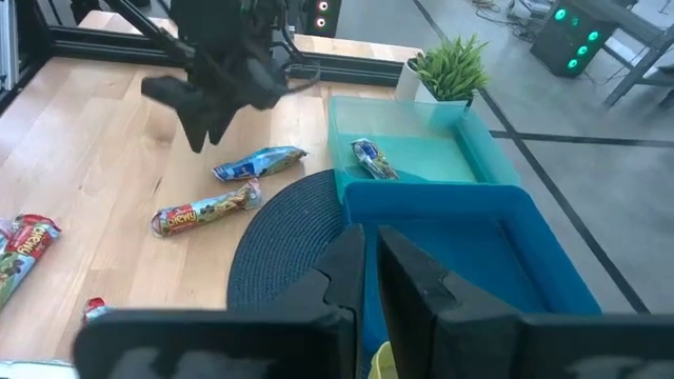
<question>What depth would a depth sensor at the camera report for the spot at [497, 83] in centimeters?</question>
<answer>306.0 centimetres</answer>
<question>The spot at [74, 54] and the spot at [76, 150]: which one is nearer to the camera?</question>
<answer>The spot at [76, 150]</answer>
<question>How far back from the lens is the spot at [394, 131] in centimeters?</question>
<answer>61.9 centimetres</answer>
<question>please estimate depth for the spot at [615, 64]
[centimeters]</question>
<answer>359.7 centimetres</answer>
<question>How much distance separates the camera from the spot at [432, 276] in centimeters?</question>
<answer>7.1 centimetres</answer>
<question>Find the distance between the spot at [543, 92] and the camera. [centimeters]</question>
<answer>310.9 centimetres</answer>
